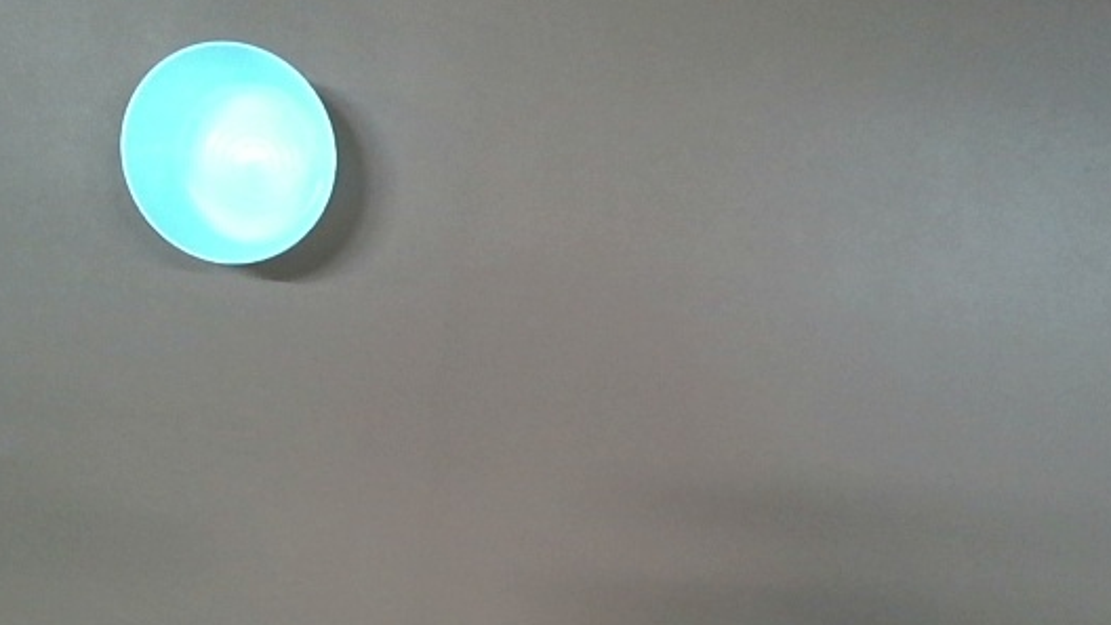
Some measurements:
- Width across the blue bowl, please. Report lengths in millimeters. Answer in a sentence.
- I'd put it at 120 millimeters.
